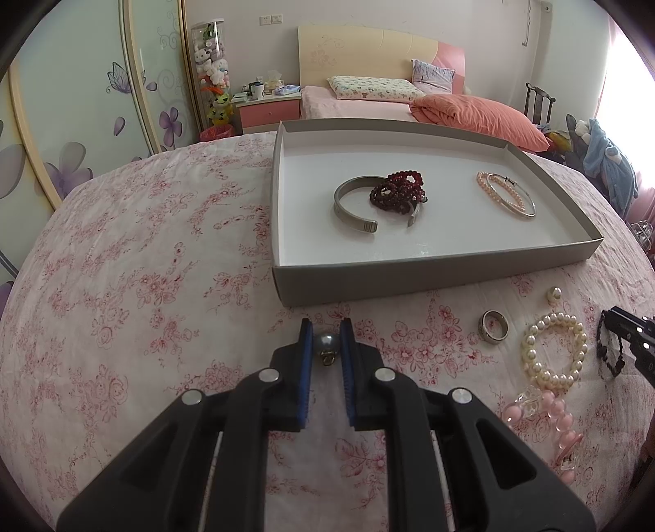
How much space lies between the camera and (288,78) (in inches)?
62.53

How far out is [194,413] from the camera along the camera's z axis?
0.177ft

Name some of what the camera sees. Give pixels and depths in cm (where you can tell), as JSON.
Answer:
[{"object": "orange pillow", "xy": [475, 118], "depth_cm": 85.7}, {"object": "silver bangle", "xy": [507, 194]}, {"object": "grey tray", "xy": [409, 270], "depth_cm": 12.4}, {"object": "nightstand", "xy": [266, 108], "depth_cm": 149.2}, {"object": "silver cuff", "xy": [348, 202], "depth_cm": 19.5}, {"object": "grey pearl earring", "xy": [326, 343], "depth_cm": 11.9}]

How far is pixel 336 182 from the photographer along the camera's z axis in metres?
0.215

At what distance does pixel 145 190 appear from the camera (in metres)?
0.225

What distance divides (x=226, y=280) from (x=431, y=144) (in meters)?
0.280

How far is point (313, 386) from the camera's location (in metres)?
0.111

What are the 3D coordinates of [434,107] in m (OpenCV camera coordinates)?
(0.558, -0.822, 1.022)

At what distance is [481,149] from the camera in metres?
0.275

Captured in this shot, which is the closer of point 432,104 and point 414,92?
point 432,104

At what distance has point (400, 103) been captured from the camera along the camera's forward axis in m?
1.419

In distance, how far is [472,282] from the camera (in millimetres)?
147

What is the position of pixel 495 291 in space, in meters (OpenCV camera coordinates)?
(0.116, 0.017, 0.145)

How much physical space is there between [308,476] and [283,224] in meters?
0.158

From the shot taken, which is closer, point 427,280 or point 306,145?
point 427,280

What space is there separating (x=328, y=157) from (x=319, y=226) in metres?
0.108

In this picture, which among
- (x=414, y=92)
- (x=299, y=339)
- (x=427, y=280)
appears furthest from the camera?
(x=414, y=92)

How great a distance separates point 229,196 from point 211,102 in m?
1.929
